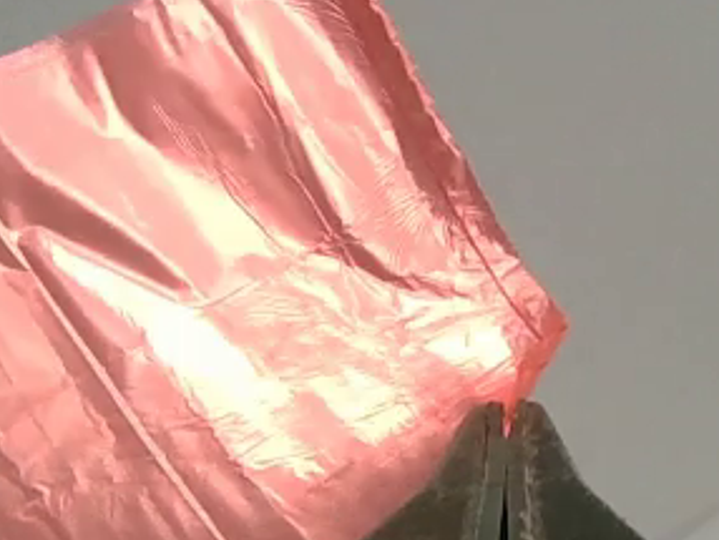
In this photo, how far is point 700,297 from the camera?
0.535 metres

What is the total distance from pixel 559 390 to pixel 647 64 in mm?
226

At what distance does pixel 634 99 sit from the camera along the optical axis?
469mm

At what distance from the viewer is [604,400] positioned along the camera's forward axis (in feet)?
1.967

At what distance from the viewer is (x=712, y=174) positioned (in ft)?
1.589

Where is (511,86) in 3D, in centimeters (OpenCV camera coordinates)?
(7.5, -9.0, 48.0)

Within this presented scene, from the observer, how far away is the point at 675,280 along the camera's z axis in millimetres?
531

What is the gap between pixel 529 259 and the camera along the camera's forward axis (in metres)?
0.543

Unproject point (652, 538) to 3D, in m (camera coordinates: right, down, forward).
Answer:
(0.207, 0.191, 0.675)

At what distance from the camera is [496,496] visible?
4.13 inches

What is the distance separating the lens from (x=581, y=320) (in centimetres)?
56.2

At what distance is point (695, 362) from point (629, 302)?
0.201 feet

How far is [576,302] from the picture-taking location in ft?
1.821

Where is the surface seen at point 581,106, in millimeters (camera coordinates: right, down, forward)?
(109, -80, 478)

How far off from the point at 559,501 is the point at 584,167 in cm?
41.7
